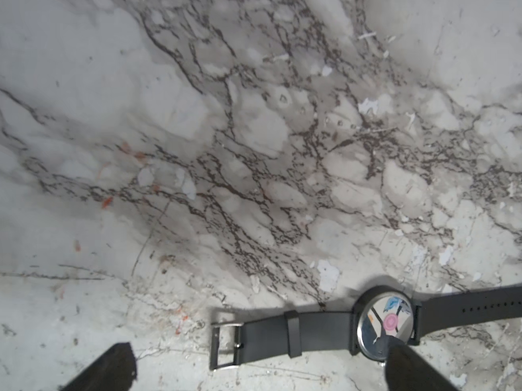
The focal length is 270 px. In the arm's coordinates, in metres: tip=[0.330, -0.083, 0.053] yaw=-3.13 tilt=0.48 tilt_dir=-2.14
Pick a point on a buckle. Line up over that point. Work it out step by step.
Buckle: pixel (234, 363)
Going straight down, the gripper lands at: (233, 300)
Error right in the picture ≈ 0.000 m
Error up in the picture ≈ -0.031 m
Picture right, in the arm's axes = (cos(yaw), sin(yaw)) = (cos(-3.13), sin(-3.13)) = (-1.000, -0.012)
Picture up, in the arm's axes = (-sin(yaw), cos(yaw)) = (0.012, -1.000)
Move = error right × picture right + error up × picture up = 0.000 × (-1.000, -0.012) + (-0.031) × (0.012, -1.000) = (0.000, 0.031) m
Target = tip + move = (0.330, -0.083) + (0.000, 0.031) = (0.330, -0.052) m
Length of the move = √(0.000² + 0.031²) = 0.031 m
Lined up before the move (within 0.02 m)? 0.031 ≥ 0.02, so no
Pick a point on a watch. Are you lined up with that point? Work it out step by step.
Watch: pixel (388, 320)
Going straight down, the gripper lands at: (233, 300)
Error right in the picture ≈ 0.089 m
Error up in the picture ≈ -0.018 m
Picture right, in the arm's axes = (cos(yaw), sin(yaw)) = (cos(-3.13), sin(-3.13)) = (-1.000, -0.012)
Picture up, in the arm's axes = (-sin(yaw), cos(yaw)) = (0.012, -1.000)
Move = error right × picture right + error up × picture up = 0.089 × (-1.000, -0.012) + (-0.018) × (0.012, -1.000) = (-0.089, 0.017) m
Target = tip + move = (0.330, -0.083) + (-0.089, 0.017) = (0.241, -0.066) m
Length of the move = √((-0.089)² + 0.017²) = 0.091 m
Lined up (within 0.02 m)? 0.091 ≥ 0.02, so no
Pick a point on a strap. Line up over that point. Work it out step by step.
Strap: pixel (510, 302)
Going straight down, the gripper lands at: (233, 300)
Error right in the picture ≈ 0.194 m
Error up in the picture ≈ -0.022 m
Picture right, in the arm's axes = (cos(yaw), sin(yaw)) = (cos(-3.13), sin(-3.13)) = (-1.000, -0.012)
Picture up, in the arm's axes = (-sin(yaw), cos(yaw)) = (0.012, -1.000)
Move = error right × picture right + error up × picture up = 0.194 × (-1.000, -0.012) + (-0.022) × (0.012, -1.000) = (-0.194, 0.020) m
Target = tip + move = (0.330, -0.083) + (-0.194, 0.020) = (0.136, -0.063) m
Length of the move = √((-0.194)² + 0.020²) = 0.195 m
Lined up before the move (within 0.02 m)? 0.195 ≥ 0.02, so no
